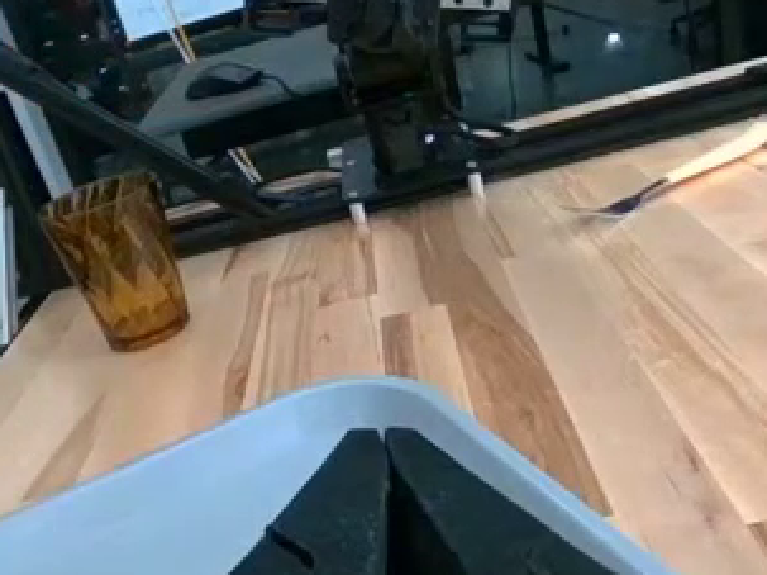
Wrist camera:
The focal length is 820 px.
How far away from the viewer does the amber cup sit? Tell me briefly.
It's about 23.0 inches away.
The amber cup: how long? Tell me briefly.
Maybe 5.1 inches.
Not the length, the width: how wide is the amber cup? Tell me briefly.
I'd say 2.9 inches.
